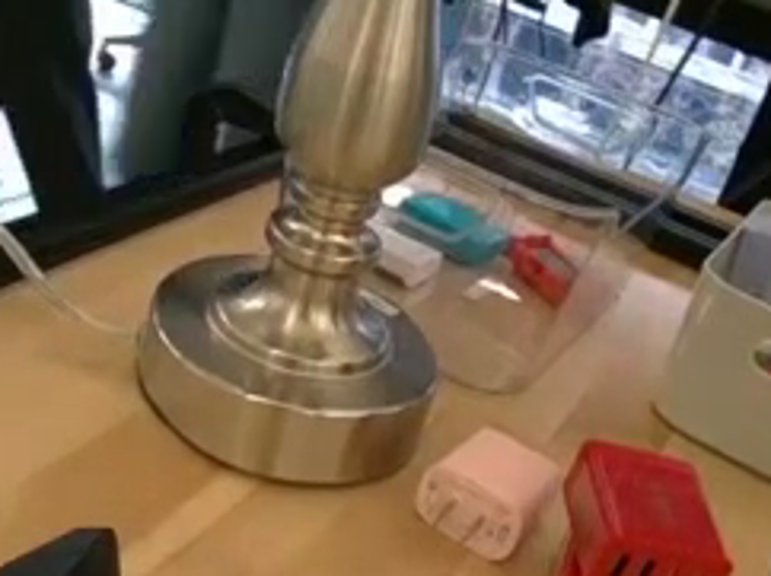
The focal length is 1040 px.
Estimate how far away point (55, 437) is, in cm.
39.4
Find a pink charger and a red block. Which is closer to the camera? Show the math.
Pink charger: at (495, 482), depth ≈ 39.7 cm
Red block: at (648, 548), depth ≈ 34.1 cm
Depths: 34.1 < 39.7
Closer: red block
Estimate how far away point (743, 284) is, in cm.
57.0
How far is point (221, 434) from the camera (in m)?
0.401
